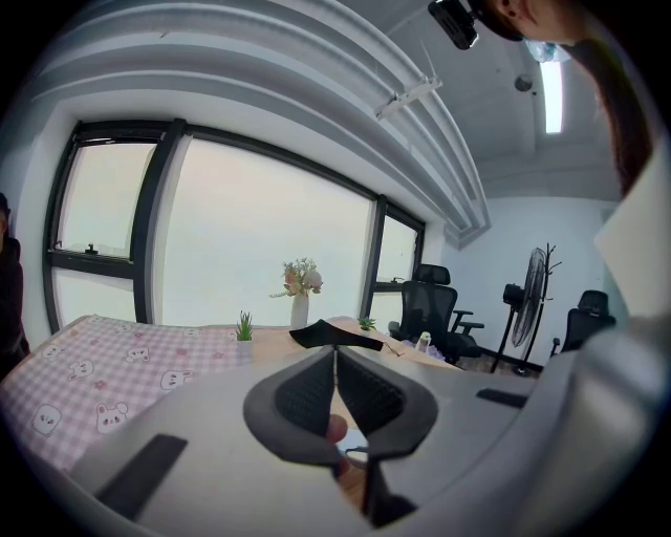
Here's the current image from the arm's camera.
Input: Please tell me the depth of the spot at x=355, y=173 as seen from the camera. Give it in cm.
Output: 112 cm
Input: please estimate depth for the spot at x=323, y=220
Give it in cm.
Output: 121 cm
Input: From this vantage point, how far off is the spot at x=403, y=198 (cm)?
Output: 138 cm
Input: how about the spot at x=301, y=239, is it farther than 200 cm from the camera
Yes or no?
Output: no
